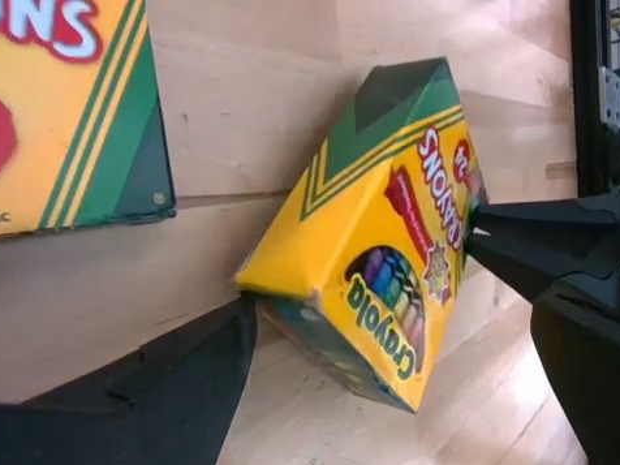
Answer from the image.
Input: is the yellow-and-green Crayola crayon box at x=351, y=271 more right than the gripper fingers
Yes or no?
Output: No.
